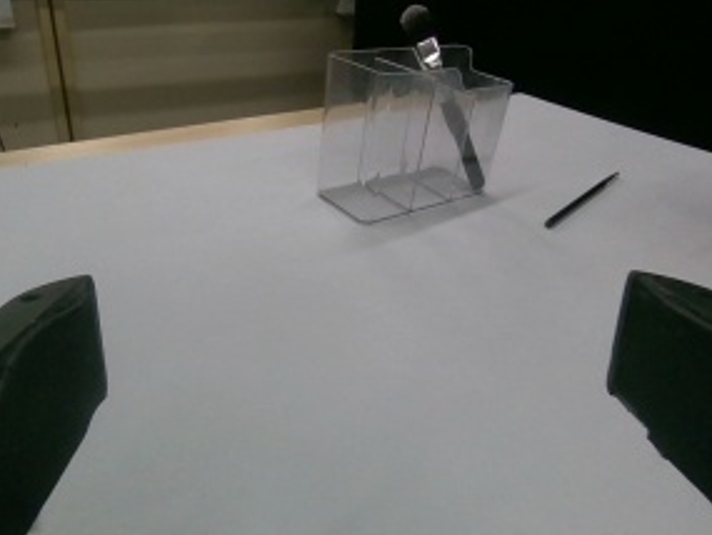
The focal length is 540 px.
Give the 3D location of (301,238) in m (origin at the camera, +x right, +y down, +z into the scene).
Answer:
(-0.036, -0.018, 0.343)

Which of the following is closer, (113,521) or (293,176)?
(113,521)

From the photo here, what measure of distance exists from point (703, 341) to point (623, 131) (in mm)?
618

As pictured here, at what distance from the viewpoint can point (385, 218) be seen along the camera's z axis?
0.38 meters

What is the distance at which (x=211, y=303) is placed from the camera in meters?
0.28

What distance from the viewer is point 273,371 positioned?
9.42 inches

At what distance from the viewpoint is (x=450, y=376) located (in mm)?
254

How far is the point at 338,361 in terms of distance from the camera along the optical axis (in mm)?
252

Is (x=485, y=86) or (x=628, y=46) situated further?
(x=628, y=46)

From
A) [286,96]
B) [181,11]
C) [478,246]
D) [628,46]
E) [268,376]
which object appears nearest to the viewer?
[268,376]

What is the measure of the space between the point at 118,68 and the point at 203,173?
1.18m

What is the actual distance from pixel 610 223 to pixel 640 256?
45 mm

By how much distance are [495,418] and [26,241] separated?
0.27 meters

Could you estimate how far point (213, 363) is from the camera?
0.24 meters

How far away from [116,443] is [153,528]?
1.54 inches

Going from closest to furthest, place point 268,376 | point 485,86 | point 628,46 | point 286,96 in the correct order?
point 268,376 < point 485,86 < point 628,46 < point 286,96

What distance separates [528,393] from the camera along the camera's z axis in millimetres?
250

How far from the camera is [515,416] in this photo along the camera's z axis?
23.7 centimetres

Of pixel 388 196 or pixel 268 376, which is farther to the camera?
pixel 388 196

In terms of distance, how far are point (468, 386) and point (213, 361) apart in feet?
0.38

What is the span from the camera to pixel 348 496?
0.631ft

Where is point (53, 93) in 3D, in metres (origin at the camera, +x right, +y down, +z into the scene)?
(-0.768, -0.441, 1.296)

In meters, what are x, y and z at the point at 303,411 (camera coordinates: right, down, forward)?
(-0.022, 0.059, 0.222)
